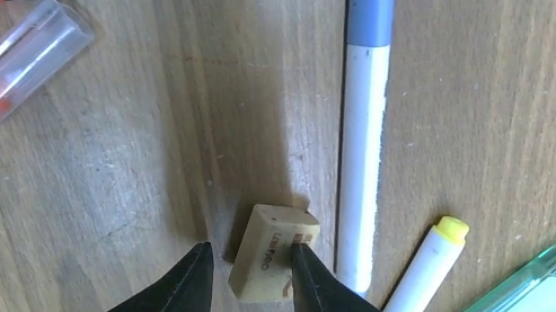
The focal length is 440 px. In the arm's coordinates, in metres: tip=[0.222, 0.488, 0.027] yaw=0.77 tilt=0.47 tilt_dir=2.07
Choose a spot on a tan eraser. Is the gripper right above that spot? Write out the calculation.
Tan eraser: at (259, 277)
Where the gripper would land: (251, 253)
Offset right in the picture ≈ 0.003 m
Offset up in the picture ≈ -0.008 m
Picture right, in the arm's axes = (cos(yaw), sin(yaw)) = (cos(0.77), sin(0.77)) = (0.718, 0.696)
Picture up, in the arm's axes = (-sin(yaw), cos(yaw)) = (-0.696, 0.718)
Move = offset right × picture right + offset up × picture up = 0.003 × (0.718, 0.696) + (-0.008) × (-0.696, 0.718) = (0.008, -0.004) m
New position = tip + move = (0.222, 0.488) + (0.008, -0.004) = (0.230, 0.484) m
Length of the move = √(0.008² + (-0.004)²) = 0.009 m
Lined up (within 0.02 m)? 0.009 < 0.02, so yes
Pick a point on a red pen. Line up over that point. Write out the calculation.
Red pen: at (36, 48)
Where the gripper would land: (251, 253)
Offset right in the picture ≈ -0.055 m
Offset up in the picture ≈ 0.067 m
Picture right, in the arm's axes = (cos(yaw), sin(yaw)) = (cos(0.77), sin(0.77)) = (0.718, 0.696)
Picture up, in the arm's axes = (-sin(yaw), cos(yaw)) = (-0.696, 0.718)
Move = offset right × picture right + offset up × picture up = -0.055 × (0.718, 0.696) + 0.067 × (-0.696, 0.718) = (-0.086, 0.010) m
New position = tip + move = (0.222, 0.488) + (-0.086, 0.010) = (0.136, 0.498) m
Length of the move = √((-0.086)² + 0.010²) = 0.087 m
Lined up before moving (within 0.02 m)? 0.087 ≥ 0.02, so no
